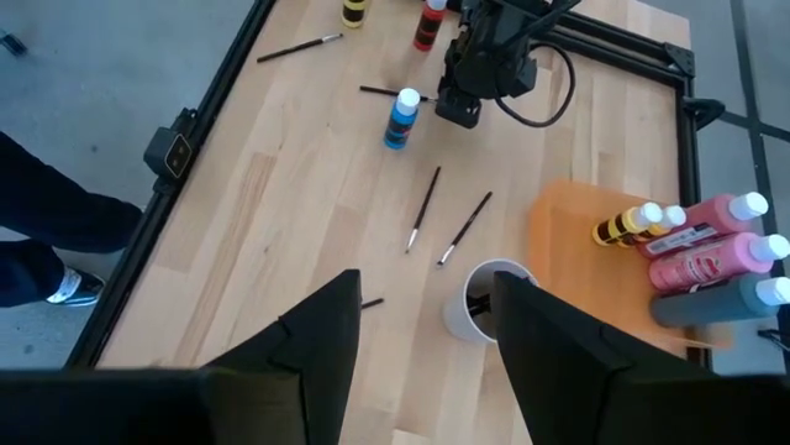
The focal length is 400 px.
alignment offset from the tool axis to the cup = 7.0 cm right and 18.9 cm down
the cup distance along gripper axis = 24.2 cm
